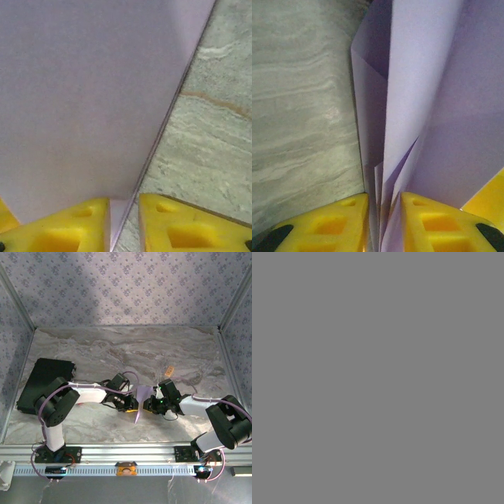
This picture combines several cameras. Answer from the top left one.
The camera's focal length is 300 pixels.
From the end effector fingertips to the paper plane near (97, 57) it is 50 millimetres.
